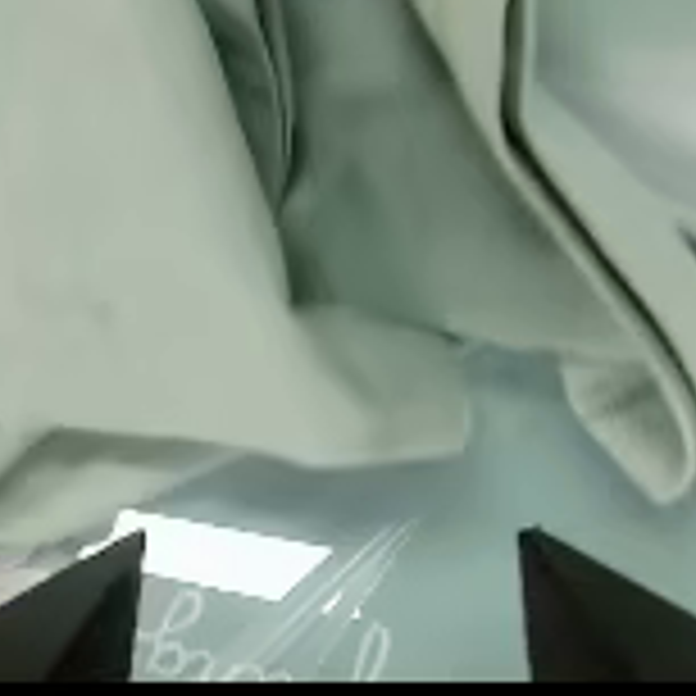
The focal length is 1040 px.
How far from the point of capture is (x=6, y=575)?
343mm

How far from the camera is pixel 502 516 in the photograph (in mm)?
249

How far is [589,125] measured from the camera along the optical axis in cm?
20.7

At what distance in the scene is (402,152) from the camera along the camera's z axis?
229 mm

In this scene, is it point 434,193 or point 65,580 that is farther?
point 434,193

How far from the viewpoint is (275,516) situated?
286 millimetres

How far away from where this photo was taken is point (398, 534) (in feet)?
0.877

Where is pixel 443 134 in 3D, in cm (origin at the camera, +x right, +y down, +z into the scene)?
(2.0, -4.5, 22.3)

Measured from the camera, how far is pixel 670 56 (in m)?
0.196

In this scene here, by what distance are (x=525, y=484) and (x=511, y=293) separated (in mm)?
47

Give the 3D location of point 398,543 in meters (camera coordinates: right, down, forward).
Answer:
(0.013, 0.050, 0.268)

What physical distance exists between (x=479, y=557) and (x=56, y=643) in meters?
0.134

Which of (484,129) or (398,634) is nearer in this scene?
(484,129)

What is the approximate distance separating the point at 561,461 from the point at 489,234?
0.054 m

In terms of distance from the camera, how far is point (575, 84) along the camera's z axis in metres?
0.206

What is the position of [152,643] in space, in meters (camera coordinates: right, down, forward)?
(-0.063, 0.095, 0.332)

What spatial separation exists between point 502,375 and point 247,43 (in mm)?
94

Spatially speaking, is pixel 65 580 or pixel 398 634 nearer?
pixel 65 580

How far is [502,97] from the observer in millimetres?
209

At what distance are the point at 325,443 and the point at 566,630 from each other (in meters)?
0.070
